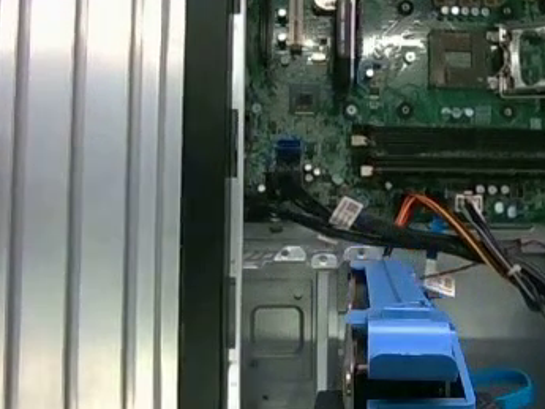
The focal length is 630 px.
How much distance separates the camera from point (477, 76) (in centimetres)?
43.2

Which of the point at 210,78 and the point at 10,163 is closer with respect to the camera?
the point at 210,78

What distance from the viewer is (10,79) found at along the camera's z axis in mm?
472

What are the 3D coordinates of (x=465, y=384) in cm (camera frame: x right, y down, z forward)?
(3.9, 3.7, 12.4)

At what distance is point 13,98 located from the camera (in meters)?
0.471

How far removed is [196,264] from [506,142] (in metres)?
0.254

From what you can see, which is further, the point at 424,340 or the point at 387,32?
the point at 387,32

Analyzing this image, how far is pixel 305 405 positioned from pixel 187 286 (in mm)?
205

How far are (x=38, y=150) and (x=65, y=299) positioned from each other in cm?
10.7

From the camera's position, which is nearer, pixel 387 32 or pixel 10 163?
pixel 387 32

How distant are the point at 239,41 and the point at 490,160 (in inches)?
8.63

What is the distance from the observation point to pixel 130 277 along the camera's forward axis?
461 mm

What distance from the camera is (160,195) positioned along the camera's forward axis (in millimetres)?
464

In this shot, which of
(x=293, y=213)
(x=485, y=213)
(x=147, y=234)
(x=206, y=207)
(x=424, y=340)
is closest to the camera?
(x=424, y=340)

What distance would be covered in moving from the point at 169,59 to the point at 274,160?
0.109 metres

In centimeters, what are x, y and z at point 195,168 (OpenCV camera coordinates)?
(-3.3, -1.6, 28.5)

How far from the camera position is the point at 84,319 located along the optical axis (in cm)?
46.2

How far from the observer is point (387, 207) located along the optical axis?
431 millimetres

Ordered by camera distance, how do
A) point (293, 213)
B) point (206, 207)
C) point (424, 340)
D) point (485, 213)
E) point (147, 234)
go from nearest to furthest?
point (424, 340), point (206, 207), point (293, 213), point (485, 213), point (147, 234)

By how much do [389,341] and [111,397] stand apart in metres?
0.372

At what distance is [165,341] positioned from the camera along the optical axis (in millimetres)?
454

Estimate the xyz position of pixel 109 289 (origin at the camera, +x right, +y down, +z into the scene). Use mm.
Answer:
(-112, 59, 461)

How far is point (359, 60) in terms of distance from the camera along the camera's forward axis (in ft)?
1.437
